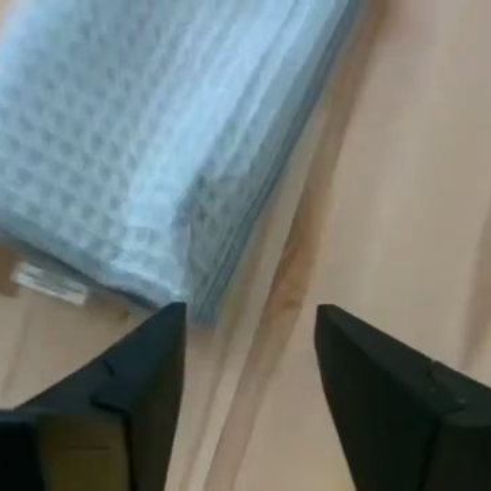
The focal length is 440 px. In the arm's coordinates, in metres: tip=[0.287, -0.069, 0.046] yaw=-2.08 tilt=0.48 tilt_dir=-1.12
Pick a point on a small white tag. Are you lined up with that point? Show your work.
Small white tag: pixel (32, 277)
Going straight down, the gripper lands at: (202, 306)
Offset right in the image: about -0.060 m
Offset up in the image: about 0.011 m
Image right, in the arm's axes = (cos(yaw), sin(yaw)) = (cos(-2.08), sin(-2.08)) = (-0.487, -0.873)
Image up, in the arm's axes = (-sin(yaw), cos(yaw)) = (0.873, -0.487)
Move = offset right * image right + offset up * image up = -0.060 * (-0.487, -0.873) + 0.011 * (0.873, -0.487) = (0.039, 0.047) m
Target = tip + move = (0.287, -0.069) + (0.039, 0.047) = (0.326, -0.022) m
Distance to move = sqrt(0.039^2 + 0.047^2) = 0.061 m
Lined up (within 0.02 m)? 0.061 >= 0.02, so no
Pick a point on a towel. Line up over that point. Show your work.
Towel: pixel (108, 154)
Going straight down, the gripper lands at: (202, 306)
Offset right in the image: about -0.035 m
Offset up in the image: about 0.053 m
Image right, in the arm's axes = (cos(yaw), sin(yaw)) = (cos(-2.08), sin(-2.08)) = (-0.487, -0.873)
Image up, in the arm's axes = (-sin(yaw), cos(yaw)) = (0.873, -0.487)
Move = offset right * image right + offset up * image up = -0.035 * (-0.487, -0.873) + 0.053 * (0.873, -0.487) = (0.063, 0.005) m
Target = tip + move = (0.287, -0.069) + (0.063, 0.005) = (0.350, -0.064) m
Distance to move = sqrt(0.063^2 + 0.005^2) = 0.063 m
Lined up before the move (within 0.02 m)? 0.063 >= 0.02, so no
